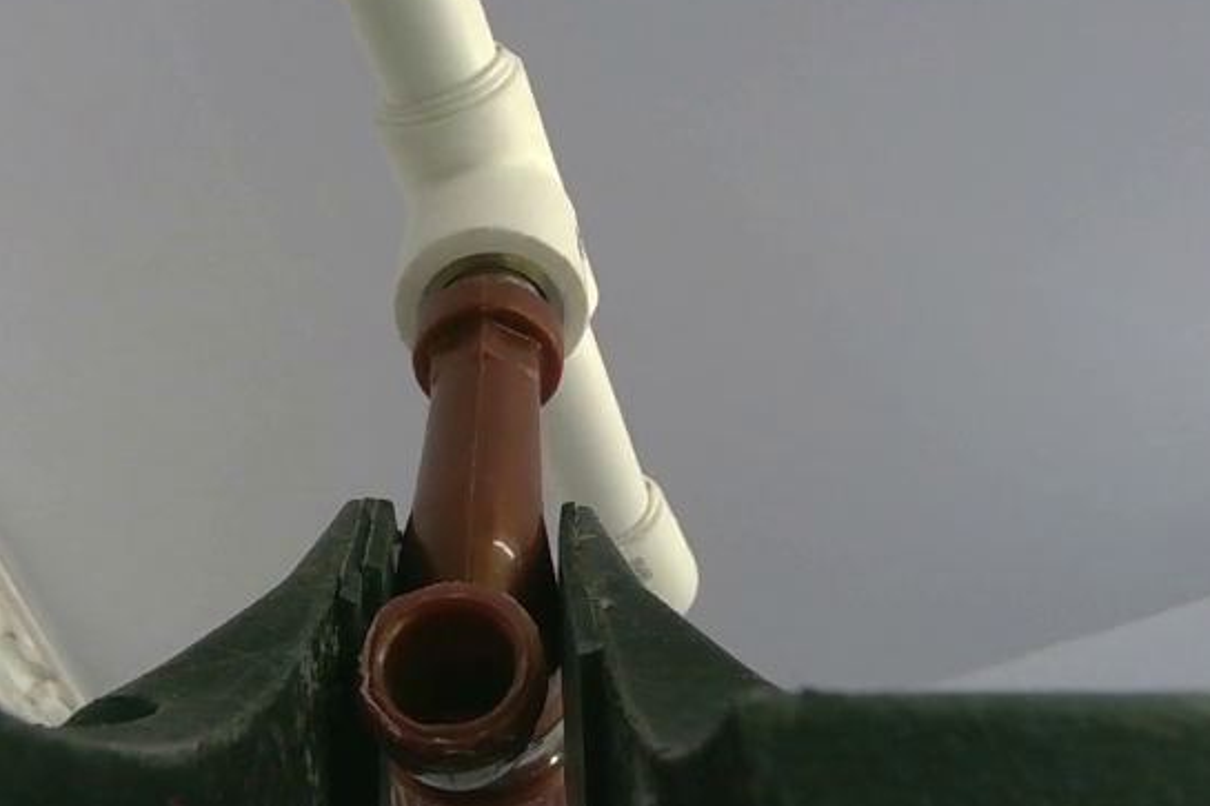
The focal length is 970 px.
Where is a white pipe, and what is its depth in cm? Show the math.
Position in the image: (460, 123)
Endpoints: (403, 265), (571, 207)
Size in the image = sqrt((571 - 403)^2 + (265 - 207)^2) = 178 px
True size ≈ 3.5 cm
Distance = focal length * true size / size in the image = 970 * 3.5 / 178 = 19.1 cm
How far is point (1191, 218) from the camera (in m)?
0.51
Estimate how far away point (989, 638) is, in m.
0.61
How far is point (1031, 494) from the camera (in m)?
0.57
